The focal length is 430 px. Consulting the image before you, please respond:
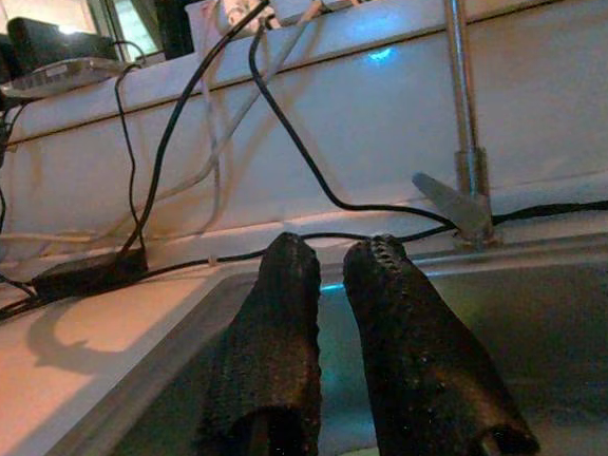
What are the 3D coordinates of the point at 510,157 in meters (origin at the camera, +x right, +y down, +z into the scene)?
(0.201, -0.068, 0.416)

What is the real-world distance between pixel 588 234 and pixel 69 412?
1.397 feet

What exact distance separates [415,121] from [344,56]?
0.09 metres

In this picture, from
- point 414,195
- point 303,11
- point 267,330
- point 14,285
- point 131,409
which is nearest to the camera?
point 267,330

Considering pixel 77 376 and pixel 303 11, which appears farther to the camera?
pixel 303 11

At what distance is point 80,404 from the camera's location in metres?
0.29

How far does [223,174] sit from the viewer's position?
48.9cm

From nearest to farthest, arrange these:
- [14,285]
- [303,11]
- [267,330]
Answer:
[267,330] → [303,11] → [14,285]

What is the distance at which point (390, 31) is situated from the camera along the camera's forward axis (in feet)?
1.27

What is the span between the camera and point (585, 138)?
39.3 cm

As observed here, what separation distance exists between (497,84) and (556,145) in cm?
8.1

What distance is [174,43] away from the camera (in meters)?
0.51

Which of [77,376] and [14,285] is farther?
[14,285]

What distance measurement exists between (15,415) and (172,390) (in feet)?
0.36

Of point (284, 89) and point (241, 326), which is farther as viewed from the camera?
point (284, 89)

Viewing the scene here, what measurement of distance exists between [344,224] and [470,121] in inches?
6.43

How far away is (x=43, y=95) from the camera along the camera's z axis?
48.5 cm

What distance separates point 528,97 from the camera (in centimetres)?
39.0

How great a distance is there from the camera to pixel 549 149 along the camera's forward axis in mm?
404

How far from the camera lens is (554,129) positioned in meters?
0.40

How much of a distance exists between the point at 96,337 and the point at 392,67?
0.38 m

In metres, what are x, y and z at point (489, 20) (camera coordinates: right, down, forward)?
(0.164, -0.184, 0.379)

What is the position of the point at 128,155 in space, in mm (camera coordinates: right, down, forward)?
(-210, -86, 502)
